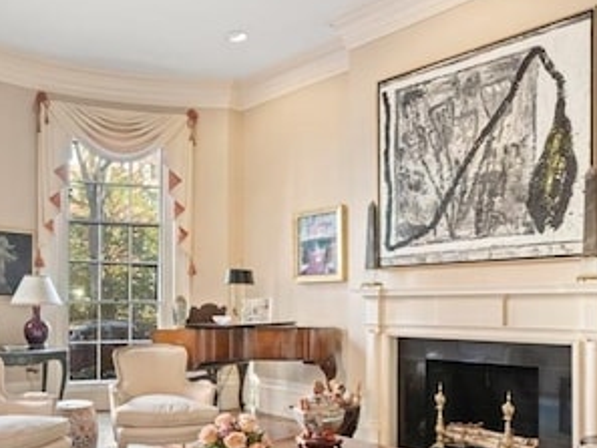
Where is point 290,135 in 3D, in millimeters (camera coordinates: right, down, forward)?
(-122, -857, 6037)

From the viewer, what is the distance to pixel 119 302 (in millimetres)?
6002

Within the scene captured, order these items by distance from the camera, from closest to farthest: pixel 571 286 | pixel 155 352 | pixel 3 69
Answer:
pixel 571 286, pixel 155 352, pixel 3 69

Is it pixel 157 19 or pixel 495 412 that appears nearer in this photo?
pixel 495 412

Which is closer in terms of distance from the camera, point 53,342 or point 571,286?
point 571,286

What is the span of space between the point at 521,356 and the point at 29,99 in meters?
4.89

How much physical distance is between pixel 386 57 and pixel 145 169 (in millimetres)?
2898

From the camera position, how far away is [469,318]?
4045 mm

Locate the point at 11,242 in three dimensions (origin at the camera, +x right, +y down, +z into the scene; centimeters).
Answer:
(-277, 17, 527)

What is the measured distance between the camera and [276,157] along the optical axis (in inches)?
242

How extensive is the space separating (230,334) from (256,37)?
2.64 metres

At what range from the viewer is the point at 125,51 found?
5.52 meters

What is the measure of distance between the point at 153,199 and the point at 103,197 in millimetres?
556

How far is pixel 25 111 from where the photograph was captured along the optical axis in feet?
18.2

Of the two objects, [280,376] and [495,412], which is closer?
[495,412]

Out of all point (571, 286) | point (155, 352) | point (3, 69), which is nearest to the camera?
point (571, 286)

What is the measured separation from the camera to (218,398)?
6.02 m

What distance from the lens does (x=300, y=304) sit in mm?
5658

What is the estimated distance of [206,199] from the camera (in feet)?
20.8

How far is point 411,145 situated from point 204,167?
2598 mm

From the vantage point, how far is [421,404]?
4.31m

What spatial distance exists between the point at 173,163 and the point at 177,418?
318 cm

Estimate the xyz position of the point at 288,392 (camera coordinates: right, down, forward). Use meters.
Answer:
(-0.11, 1.69, 5.64)
